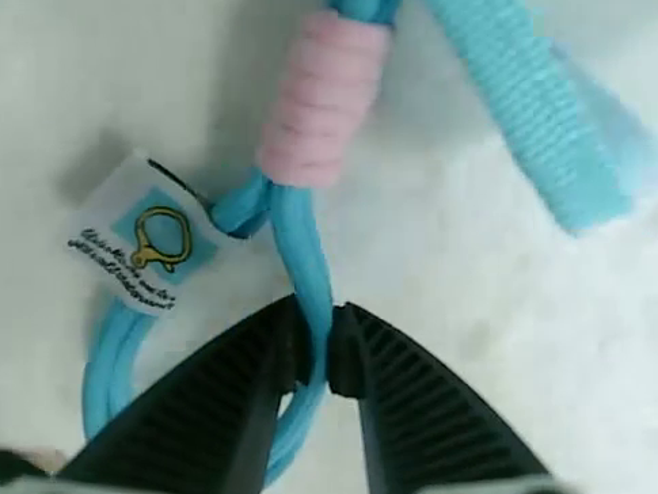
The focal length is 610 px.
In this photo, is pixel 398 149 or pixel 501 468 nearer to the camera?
pixel 501 468

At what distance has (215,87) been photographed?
124 millimetres

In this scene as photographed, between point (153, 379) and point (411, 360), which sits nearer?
point (411, 360)

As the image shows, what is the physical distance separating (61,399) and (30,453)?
0.89 inches

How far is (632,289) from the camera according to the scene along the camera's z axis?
14.1 centimetres

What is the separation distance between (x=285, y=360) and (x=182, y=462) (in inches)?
1.38

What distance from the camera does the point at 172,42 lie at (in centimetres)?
11.9

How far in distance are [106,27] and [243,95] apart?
0.093ft

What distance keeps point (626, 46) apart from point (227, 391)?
0.098 meters

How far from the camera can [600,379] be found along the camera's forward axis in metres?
0.153

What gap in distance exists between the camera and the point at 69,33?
0.390ft

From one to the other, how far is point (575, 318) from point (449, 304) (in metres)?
0.031

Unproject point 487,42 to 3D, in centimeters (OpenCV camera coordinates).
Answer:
(2.5, -3.2, 9.4)

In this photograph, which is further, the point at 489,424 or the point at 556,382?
the point at 556,382

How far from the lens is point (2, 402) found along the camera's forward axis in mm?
165

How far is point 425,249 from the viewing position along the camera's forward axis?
0.138m

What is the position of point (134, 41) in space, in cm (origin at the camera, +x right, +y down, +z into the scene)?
(-3.7, -4.0, 11.9)

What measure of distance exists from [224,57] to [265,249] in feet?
0.148

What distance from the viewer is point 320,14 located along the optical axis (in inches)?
4.22

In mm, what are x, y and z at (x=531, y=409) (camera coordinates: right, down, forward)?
(52, 42, 158)

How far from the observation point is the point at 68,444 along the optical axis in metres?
0.172
